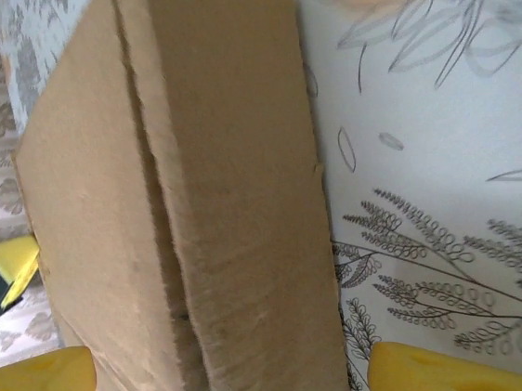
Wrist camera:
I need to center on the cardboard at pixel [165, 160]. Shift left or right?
left

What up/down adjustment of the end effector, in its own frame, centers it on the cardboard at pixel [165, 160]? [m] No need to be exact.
0.05 meters up

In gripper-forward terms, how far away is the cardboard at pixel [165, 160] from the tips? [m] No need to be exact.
0.01 meters

